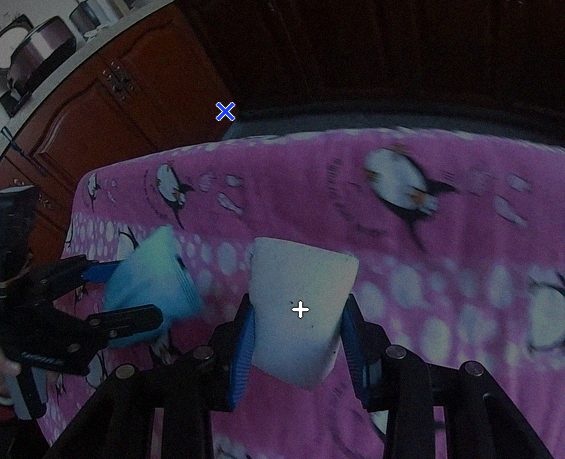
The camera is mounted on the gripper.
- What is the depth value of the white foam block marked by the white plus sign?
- 9.9 centimeters.
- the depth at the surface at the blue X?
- 115.1 centimeters.
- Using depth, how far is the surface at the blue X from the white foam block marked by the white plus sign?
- 123.9 centimeters.
